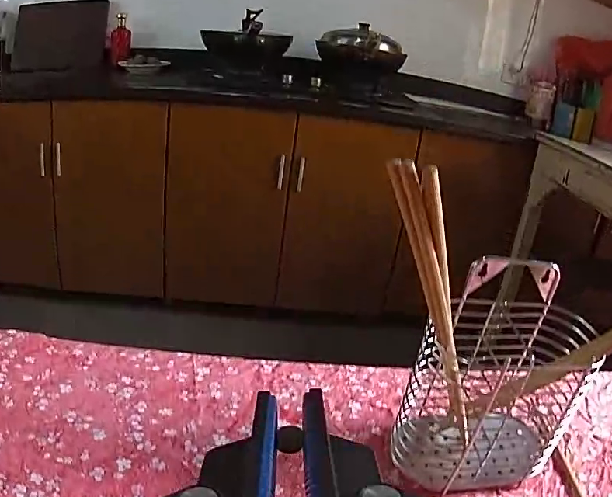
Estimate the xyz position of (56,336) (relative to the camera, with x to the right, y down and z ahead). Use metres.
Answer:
(-0.801, 0.272, 1.372)

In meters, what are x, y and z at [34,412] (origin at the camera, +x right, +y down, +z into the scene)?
(-0.226, 0.133, 0.336)

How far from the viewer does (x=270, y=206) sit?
1.49 m

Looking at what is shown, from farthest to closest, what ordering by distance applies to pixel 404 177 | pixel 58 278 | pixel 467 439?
pixel 58 278 > pixel 467 439 > pixel 404 177

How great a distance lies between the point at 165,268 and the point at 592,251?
156.4 cm

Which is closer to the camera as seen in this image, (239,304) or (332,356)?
(332,356)

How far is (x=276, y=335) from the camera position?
1.58m

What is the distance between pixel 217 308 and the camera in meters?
1.67

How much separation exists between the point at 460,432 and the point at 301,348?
1203 mm

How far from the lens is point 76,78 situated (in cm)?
147.0

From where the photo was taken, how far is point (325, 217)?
1514 mm

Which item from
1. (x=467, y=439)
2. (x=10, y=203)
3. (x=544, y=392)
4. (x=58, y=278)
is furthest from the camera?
(x=58, y=278)

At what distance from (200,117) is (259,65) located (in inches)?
12.54

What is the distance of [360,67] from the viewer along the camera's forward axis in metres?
1.53

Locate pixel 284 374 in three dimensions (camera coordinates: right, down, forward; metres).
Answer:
(-0.020, 0.119, 0.443)

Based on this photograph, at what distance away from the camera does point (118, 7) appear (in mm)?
1668

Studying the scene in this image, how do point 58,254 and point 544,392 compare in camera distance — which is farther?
point 58,254

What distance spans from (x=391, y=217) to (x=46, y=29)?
1556mm

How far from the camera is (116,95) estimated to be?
1297 mm

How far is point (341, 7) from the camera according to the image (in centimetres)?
175.2

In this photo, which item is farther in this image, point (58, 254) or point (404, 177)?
point (58, 254)

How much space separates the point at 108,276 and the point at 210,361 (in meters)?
1.25

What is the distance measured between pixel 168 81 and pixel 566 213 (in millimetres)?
1424
